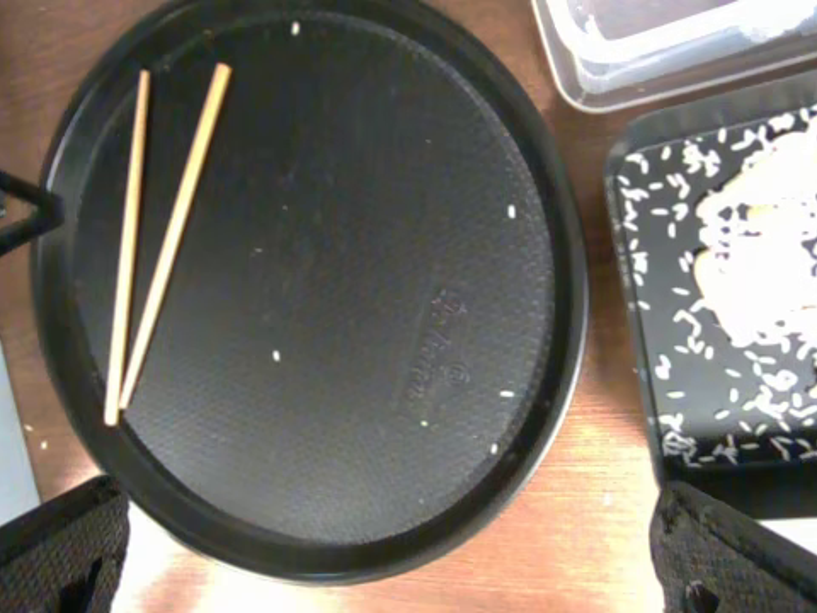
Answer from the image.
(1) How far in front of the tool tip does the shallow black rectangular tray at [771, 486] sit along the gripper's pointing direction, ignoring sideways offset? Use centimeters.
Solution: 13.1
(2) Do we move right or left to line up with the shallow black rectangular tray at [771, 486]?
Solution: right
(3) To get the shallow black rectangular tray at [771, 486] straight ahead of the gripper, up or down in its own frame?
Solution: down
